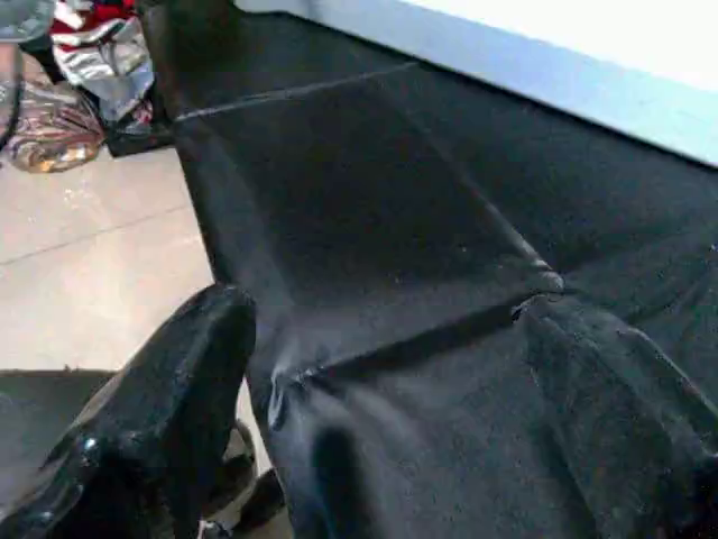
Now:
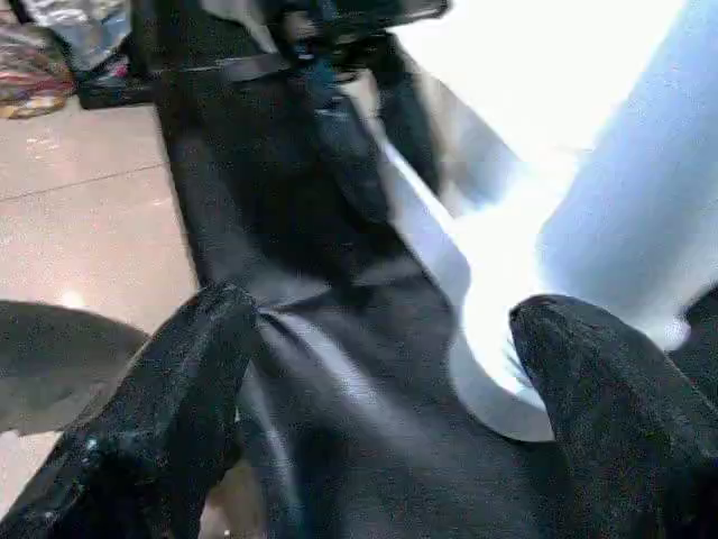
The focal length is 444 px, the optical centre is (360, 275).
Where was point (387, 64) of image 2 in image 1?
moved
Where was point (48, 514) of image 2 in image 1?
on the gripper
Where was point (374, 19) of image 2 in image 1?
moved
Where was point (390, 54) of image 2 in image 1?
moved
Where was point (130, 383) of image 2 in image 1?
on the gripper
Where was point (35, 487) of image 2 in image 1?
on the gripper
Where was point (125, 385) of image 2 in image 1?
on the gripper
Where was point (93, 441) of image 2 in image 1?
on the gripper
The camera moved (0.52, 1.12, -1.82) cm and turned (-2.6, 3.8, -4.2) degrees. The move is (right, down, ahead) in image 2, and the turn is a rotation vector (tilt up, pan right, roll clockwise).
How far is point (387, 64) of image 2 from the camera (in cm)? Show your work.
In image 1: it moved, so can't triangulate
Depth by eye: about 18.8 cm
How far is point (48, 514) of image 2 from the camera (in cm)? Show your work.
In image 1: it moves with the camera, so can't triangulate
Depth by eye: about 5.8 cm
